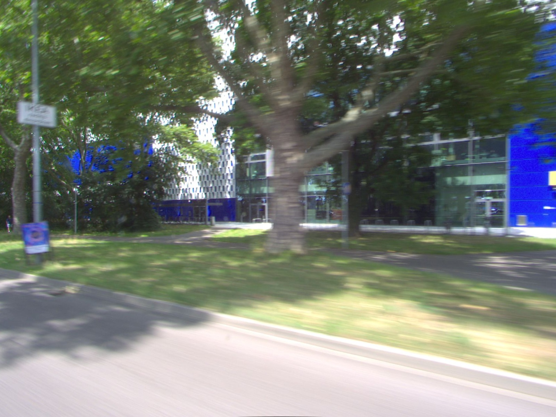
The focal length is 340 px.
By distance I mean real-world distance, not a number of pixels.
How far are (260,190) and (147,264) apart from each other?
43.6 metres

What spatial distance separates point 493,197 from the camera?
28125mm

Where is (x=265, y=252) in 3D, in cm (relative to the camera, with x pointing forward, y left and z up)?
(1007, 37, -126)

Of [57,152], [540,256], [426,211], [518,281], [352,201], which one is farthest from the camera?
[57,152]

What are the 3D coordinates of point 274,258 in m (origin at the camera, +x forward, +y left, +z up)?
(9.72, 0.11, -1.36)

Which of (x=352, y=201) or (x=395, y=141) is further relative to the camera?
(x=352, y=201)

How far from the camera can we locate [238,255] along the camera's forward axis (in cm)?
1073

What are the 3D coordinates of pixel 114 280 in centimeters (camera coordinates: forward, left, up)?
(721, 347, -148)

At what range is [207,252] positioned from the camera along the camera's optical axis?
11663mm

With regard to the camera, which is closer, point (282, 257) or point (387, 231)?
point (282, 257)

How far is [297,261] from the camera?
942cm

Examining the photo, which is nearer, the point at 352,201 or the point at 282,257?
the point at 282,257

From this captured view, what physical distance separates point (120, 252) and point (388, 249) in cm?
1119

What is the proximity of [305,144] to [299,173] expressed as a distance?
1.05 m

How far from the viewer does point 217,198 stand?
45.4 metres

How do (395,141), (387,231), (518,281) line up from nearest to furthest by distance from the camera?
(518,281) < (395,141) < (387,231)

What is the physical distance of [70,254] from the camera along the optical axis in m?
11.6

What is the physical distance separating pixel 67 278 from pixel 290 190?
615 cm

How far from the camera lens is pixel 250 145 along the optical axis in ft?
78.0

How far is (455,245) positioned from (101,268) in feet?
51.6

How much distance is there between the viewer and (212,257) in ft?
33.8

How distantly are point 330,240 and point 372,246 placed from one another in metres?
3.79

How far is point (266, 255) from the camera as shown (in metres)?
9.91
